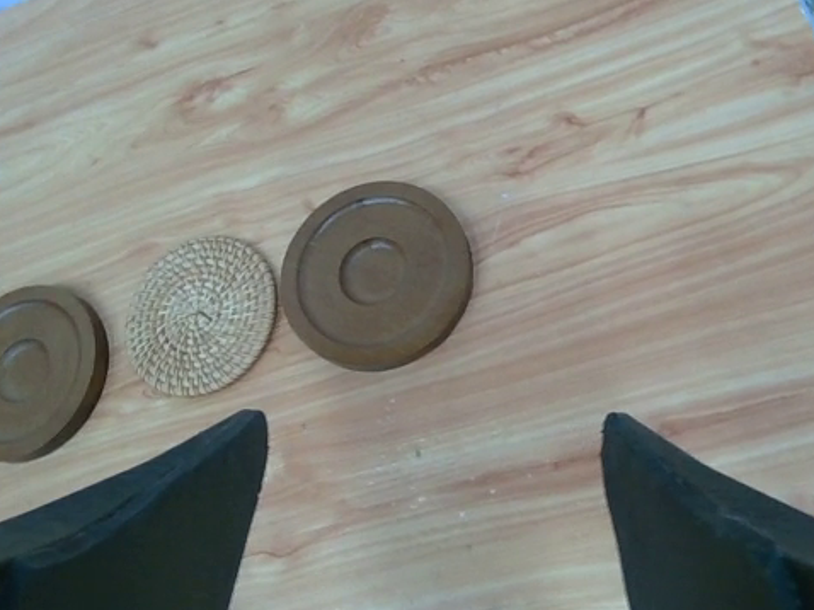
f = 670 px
To slide the wicker coaster near [201, 317] to the horizontal centre of the photo, which way should it move, right or left?
Right
Suppose another picture is butted against this photo's left edge. Is the brown coaster near [24, 380] nearer that shared border than the opposite edge?
Yes
If you faced the camera, which of your ears, left or right, would be farther from the wicker coaster near [201, 317]?
Left
